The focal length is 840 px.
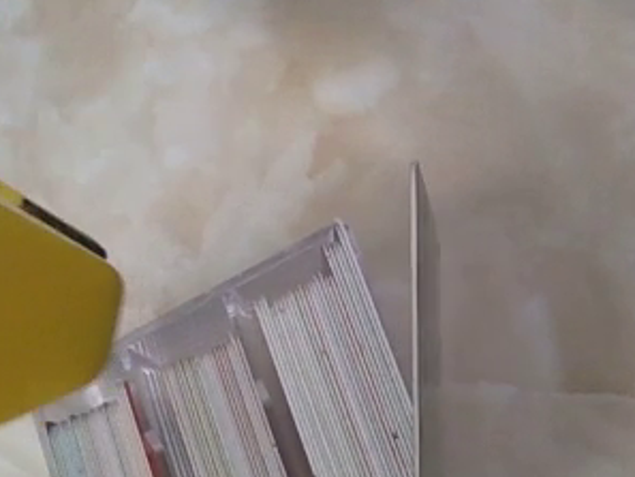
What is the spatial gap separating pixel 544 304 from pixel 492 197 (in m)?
0.033

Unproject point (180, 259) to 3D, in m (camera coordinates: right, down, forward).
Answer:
(-0.041, 0.007, 0.264)

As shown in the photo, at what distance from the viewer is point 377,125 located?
24.6 centimetres

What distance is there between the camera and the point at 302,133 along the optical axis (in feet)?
0.836

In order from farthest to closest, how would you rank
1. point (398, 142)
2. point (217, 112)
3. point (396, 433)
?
1. point (217, 112)
2. point (398, 142)
3. point (396, 433)

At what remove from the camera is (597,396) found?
21.3cm

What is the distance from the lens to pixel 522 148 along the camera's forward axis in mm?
229

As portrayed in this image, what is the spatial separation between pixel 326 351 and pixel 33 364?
6.6 cm

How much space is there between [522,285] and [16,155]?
0.174 metres

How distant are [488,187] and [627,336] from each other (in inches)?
2.18

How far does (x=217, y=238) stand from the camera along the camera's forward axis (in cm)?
26.0

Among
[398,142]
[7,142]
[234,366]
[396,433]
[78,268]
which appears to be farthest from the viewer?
[7,142]

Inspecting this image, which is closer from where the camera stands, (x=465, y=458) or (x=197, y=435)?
(x=197, y=435)

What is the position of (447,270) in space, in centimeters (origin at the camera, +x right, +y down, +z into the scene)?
(3.6, 0.9, 23.2)

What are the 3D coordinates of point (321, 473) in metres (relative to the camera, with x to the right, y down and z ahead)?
(0.001, 0.043, 0.154)

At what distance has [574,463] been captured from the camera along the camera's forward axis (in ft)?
0.697

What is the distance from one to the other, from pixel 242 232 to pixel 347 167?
0.123 feet

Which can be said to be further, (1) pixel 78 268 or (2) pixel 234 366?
(2) pixel 234 366

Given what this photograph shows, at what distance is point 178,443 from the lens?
0.195 m

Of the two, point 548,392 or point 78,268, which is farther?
point 548,392

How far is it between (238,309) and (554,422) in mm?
92

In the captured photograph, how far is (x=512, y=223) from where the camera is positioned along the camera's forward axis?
0.227 m

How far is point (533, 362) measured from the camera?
0.220 m
